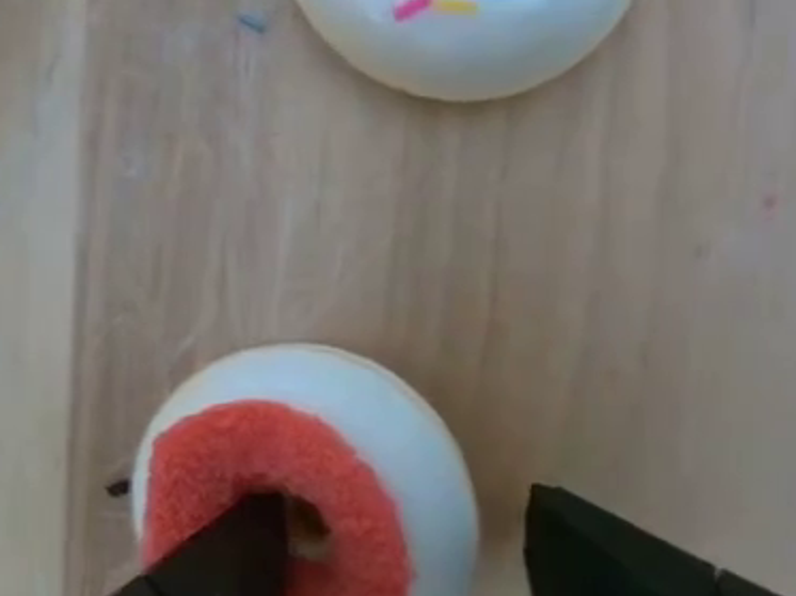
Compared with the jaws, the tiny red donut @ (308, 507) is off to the left.
